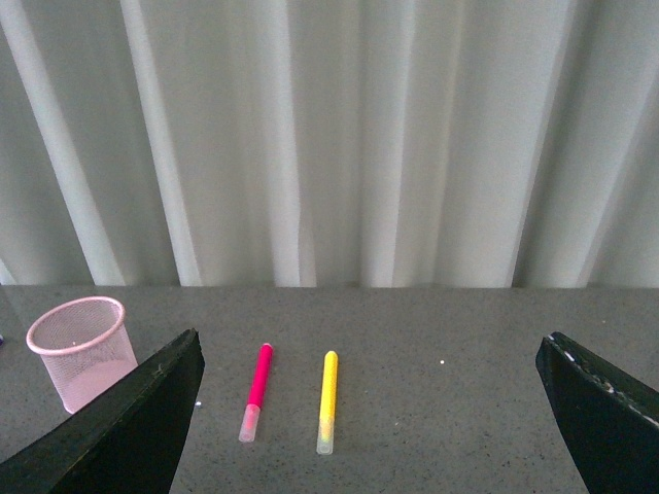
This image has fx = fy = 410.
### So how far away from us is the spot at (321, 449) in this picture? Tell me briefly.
Somewhere near 15.7 inches.

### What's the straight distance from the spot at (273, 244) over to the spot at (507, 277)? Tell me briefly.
Best guess: 14.7 inches.

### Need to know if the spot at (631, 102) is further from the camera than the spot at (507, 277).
no

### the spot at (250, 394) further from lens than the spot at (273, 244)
no

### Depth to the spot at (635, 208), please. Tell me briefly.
Depth: 23.9 inches.

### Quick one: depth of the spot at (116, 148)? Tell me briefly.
Somewhere near 23.1 inches.

